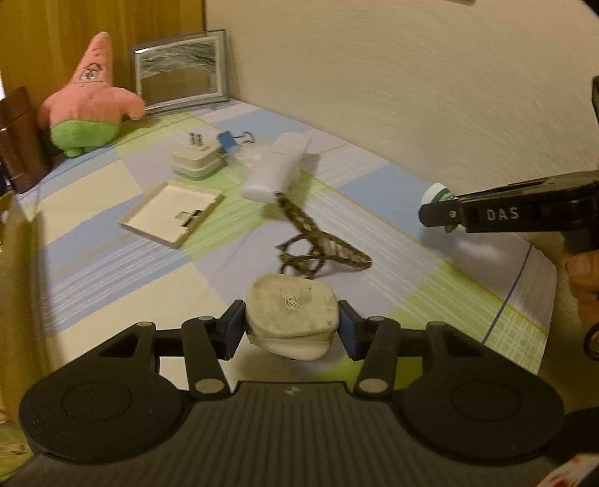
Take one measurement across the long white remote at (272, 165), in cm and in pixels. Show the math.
Physical size ≈ 3.7 cm
Opposite edges: (261, 158), (293, 178)
Size in pixels = √((293 − 261)² + (178 − 158)²) = 38 px
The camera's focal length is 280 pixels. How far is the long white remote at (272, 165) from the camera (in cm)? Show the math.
Depth = focal length × physical size / size in pixels = 280 × 3.7 / 38 = 27.3 cm
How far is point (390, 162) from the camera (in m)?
0.363
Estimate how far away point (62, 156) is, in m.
0.420
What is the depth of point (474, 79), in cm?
22.0
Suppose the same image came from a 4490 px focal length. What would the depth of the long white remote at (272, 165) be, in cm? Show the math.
Depth = focal length × physical size / size in pixels = 4490 × 3.7 / 38 = 437.2 cm
